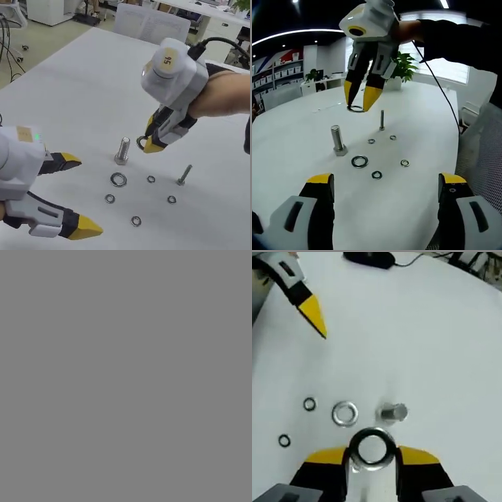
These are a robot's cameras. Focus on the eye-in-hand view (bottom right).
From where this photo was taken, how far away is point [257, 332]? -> 227 mm
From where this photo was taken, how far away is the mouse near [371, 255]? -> 284 mm
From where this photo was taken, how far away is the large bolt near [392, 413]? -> 176 mm
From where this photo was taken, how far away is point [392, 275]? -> 302 mm
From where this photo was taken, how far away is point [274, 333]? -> 232 mm
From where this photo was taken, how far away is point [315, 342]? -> 240 mm
